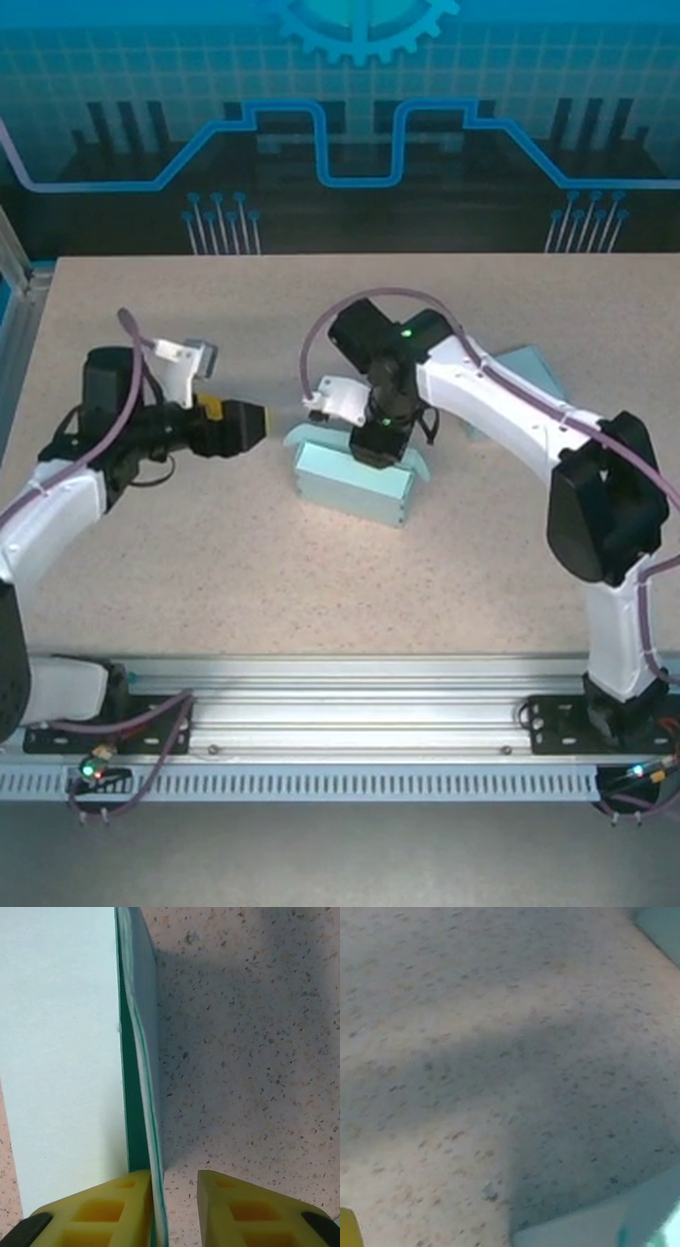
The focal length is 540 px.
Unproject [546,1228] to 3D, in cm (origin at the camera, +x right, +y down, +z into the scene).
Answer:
(1.6, 6.4, 23.2)

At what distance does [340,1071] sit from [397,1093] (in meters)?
0.028

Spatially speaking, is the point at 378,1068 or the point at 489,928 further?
the point at 489,928

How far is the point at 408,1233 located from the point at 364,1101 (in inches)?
2.51

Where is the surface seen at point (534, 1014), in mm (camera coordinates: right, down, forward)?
(15, -38, 326)

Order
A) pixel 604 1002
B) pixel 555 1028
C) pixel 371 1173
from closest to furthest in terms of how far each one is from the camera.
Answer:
pixel 371 1173 < pixel 555 1028 < pixel 604 1002

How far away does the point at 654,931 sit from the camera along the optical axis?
0.391 metres

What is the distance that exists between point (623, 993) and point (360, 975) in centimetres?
17.1

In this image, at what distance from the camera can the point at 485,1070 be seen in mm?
298

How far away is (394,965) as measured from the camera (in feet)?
0.991

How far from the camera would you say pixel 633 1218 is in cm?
17.2

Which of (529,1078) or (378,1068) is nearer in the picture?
(378,1068)

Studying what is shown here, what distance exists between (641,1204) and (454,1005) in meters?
0.174

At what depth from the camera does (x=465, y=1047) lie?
298mm

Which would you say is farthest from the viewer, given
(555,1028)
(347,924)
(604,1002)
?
(604,1002)

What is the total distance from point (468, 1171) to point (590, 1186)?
6.8cm

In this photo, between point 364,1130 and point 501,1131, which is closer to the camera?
point 364,1130

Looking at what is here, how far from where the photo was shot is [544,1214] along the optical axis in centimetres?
27.7

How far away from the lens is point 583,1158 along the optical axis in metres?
0.299

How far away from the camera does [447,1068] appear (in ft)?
0.949

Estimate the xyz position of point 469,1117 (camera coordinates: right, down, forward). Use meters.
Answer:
(-0.020, 0.020, 0.283)

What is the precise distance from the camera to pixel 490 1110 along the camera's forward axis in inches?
11.39

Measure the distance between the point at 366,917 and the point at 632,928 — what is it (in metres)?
0.193
